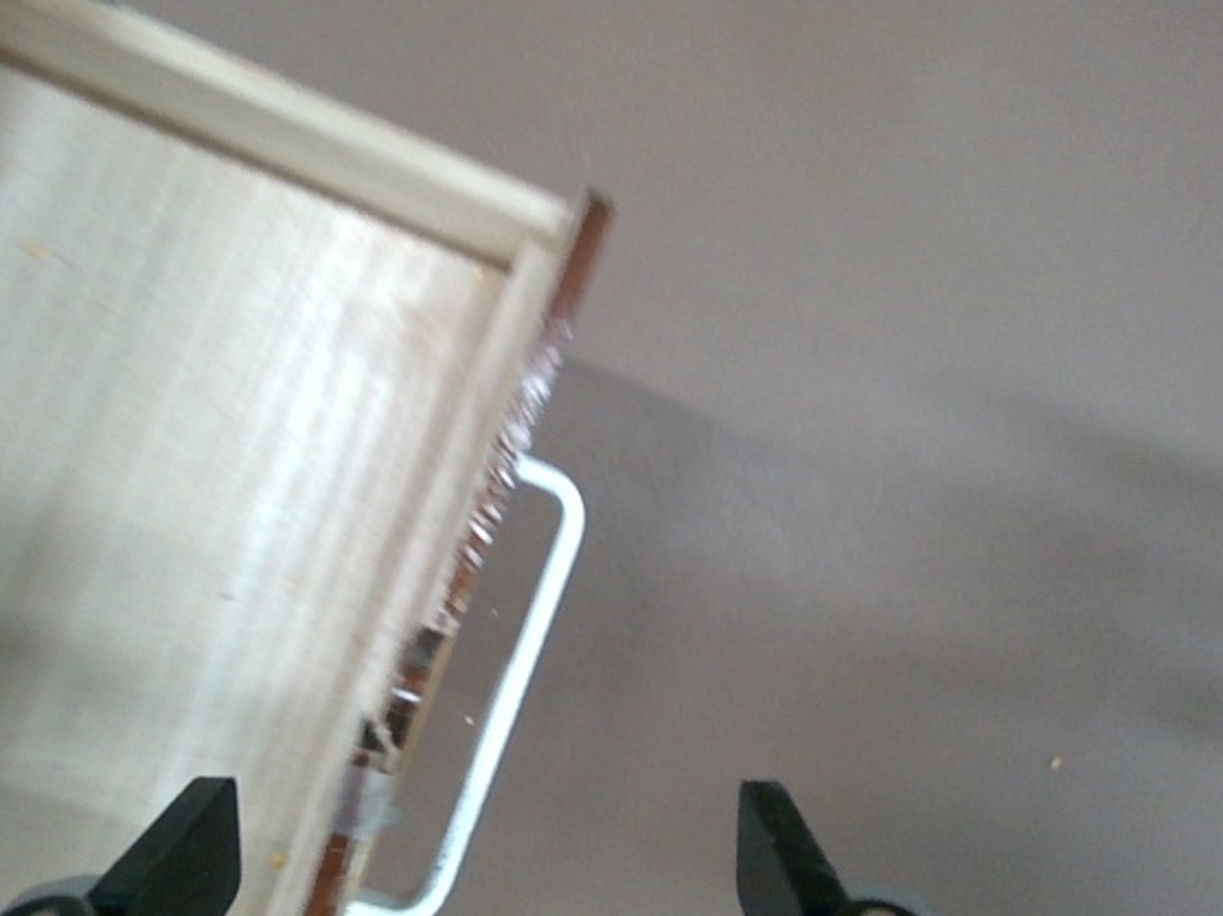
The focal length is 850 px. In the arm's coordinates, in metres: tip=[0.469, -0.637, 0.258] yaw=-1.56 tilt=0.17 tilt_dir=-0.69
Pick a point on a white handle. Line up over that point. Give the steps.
White handle: pixel (371, 910)
Going straight down, the gripper lands at: (466, 649)
Gap right in the picture ≈ -0.041 m
Gap up in the picture ≈ -0.089 m
Picture right, in the arm's axes = (cos(yaw), sin(yaw)) = (cos(-1.56), sin(-1.56)) = (0.011, -1.000)
Picture up, in the arm's axes = (-sin(yaw), cos(yaw)) = (1.000, 0.011)
Move = gap right · picture right + gap up · picture up = -0.041 · (0.011, -1.000) + (-0.089) · (1.000, 0.011) = (-0.089, 0.040) m
New position = tip + move = (0.469, -0.637) + (-0.089, 0.040) = (0.380, -0.597) m
Length of the move = √((-0.089)² + 0.040²) = 0.098 m
Lined up before moving (within 0.02 m)? 0.098 ≥ 0.02, so no
